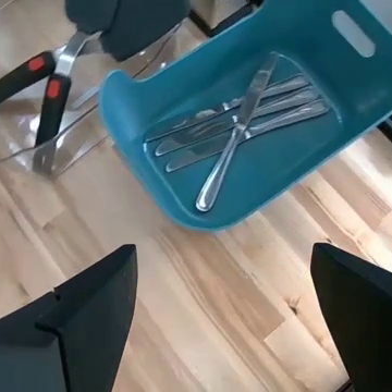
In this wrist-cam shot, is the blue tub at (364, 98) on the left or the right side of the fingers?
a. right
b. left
a.
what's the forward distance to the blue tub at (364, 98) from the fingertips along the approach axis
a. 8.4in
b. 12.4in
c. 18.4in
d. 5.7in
b.
